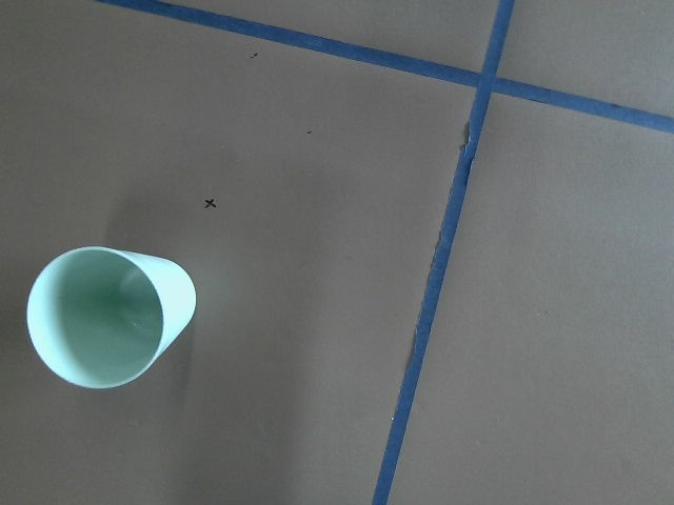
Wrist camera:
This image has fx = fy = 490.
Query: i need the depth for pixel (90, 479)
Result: 34.8 cm
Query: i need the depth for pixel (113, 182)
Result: 33.9 cm
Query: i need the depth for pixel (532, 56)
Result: 32.6 cm
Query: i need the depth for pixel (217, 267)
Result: 33.9 cm
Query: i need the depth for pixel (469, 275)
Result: 33.3 cm
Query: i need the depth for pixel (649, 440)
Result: 33.3 cm
